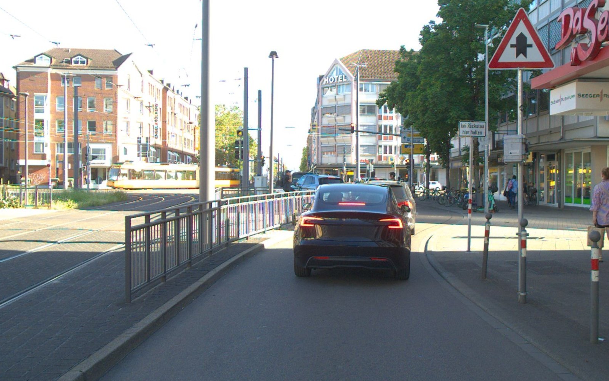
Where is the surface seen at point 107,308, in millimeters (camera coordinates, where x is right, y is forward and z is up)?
(-2134, 6788, -1220)

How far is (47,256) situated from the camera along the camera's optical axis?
1150cm

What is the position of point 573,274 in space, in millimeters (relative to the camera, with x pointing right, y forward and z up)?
(4221, 9566, -1261)

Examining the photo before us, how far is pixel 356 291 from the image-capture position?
8.63 m

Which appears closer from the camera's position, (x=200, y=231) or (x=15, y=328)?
(x=15, y=328)

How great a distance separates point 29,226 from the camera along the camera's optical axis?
59.7 ft

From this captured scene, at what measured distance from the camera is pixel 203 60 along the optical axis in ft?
44.5

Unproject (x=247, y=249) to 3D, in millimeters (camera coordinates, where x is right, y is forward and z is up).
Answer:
(-1111, 12198, -1107)

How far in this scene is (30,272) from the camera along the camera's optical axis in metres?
9.58

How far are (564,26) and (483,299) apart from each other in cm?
589

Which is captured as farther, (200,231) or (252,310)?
(200,231)

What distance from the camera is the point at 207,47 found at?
530 inches

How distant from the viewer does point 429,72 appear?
3512 cm

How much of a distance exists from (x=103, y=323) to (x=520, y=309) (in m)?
4.63

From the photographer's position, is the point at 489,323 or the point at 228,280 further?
the point at 228,280

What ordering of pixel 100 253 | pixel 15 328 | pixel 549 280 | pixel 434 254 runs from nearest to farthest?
pixel 15 328 → pixel 549 280 → pixel 100 253 → pixel 434 254

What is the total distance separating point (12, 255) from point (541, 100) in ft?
103

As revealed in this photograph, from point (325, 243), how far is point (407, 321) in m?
2.48

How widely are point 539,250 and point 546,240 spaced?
8.26ft

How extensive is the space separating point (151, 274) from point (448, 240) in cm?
931

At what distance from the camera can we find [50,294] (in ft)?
25.4

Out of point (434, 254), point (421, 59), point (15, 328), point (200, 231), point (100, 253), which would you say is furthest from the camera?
point (421, 59)

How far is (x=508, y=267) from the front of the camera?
34.3ft
